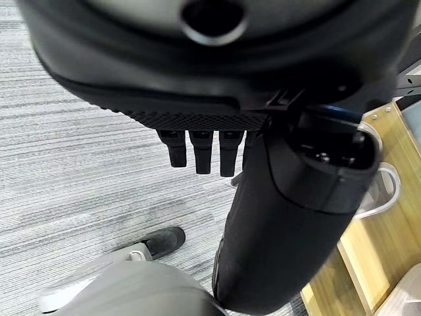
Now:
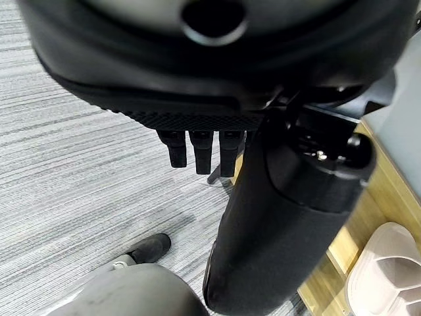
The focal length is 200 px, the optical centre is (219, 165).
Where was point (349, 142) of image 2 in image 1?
on the gripper
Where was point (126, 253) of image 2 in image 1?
[141, 240]
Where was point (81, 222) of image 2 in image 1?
[102, 201]
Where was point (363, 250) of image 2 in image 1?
[395, 288]
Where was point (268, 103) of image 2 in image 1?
on the gripper
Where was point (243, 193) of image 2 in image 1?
on the gripper
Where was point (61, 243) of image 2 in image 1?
[80, 219]
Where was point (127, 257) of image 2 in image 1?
[143, 245]
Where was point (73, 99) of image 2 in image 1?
hidden
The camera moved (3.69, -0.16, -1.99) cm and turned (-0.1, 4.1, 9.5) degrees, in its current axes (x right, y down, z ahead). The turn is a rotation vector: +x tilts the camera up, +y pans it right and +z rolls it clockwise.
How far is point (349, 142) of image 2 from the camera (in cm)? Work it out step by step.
In image 1: it moves with the camera, so can't triangulate
Depth by eye ≈ 5.5 cm
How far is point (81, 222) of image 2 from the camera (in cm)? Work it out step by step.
In image 1: (102, 201)
Lens distortion: small
Without the rotation = (102, 201) rotated by (0.1, -4.1, -9.5) degrees = (90, 223)
Disparity in x = 90 - 81 = 9 px, too small to triangulate
Depth by eye ≈ 50.5 cm
